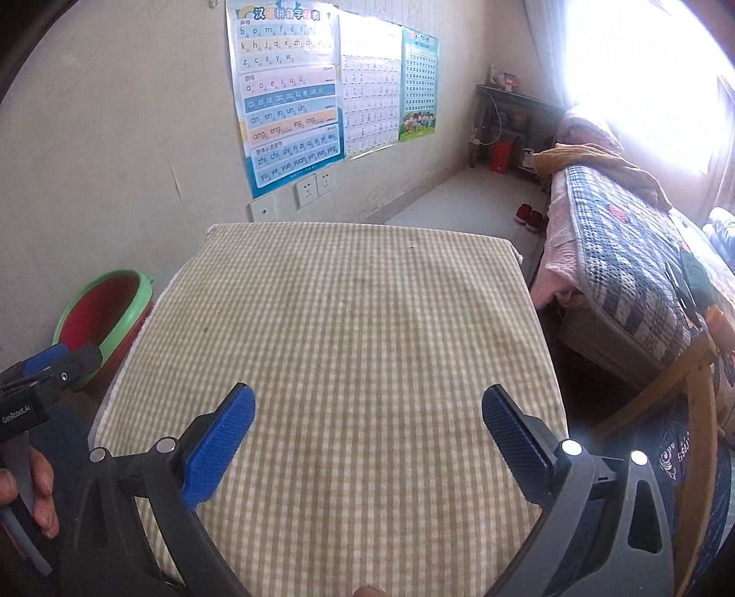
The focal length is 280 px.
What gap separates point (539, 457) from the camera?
6.1 cm

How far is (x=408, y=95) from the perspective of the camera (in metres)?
1.01

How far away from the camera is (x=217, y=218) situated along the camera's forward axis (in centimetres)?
63.2

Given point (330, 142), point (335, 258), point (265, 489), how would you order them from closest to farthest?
point (265, 489), point (335, 258), point (330, 142)

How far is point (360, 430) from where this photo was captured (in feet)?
0.78

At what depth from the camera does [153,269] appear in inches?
20.85

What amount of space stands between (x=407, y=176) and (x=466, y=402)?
1.36 metres

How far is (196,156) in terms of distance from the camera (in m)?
0.50

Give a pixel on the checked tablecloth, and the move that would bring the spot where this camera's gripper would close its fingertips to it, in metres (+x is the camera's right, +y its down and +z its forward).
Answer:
(359, 331), offset (-0.011, -0.012, 0.186)

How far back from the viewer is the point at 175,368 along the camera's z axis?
27.5 cm

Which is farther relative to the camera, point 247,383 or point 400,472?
point 247,383

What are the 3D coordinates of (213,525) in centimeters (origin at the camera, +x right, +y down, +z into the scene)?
(-13.6, 19.0, 16.4)

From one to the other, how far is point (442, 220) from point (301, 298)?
1232 millimetres

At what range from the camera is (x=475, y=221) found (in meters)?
1.40

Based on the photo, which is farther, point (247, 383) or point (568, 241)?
point (568, 241)

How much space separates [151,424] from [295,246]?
0.33m

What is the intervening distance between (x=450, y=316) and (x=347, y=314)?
123mm

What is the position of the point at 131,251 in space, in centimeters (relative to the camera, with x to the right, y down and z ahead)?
(-53.5, -13.1, 46.0)

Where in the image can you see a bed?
(634, 248)
